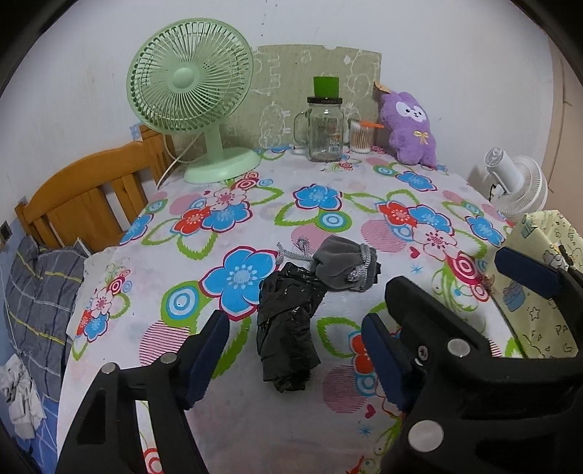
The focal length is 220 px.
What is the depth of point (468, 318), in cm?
16.5
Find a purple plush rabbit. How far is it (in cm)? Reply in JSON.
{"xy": [411, 127], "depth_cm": 40.5}
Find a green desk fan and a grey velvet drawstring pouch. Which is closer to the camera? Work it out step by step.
Green desk fan: at (190, 95), depth ~ 24.8 cm
Grey velvet drawstring pouch: at (342, 264), depth ~ 17.9 cm
Depths: 17.9 < 24.8
Answer: grey velvet drawstring pouch
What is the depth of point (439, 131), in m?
0.52
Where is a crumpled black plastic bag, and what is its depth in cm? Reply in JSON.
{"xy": [286, 328], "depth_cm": 14.4}
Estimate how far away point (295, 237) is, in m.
0.26
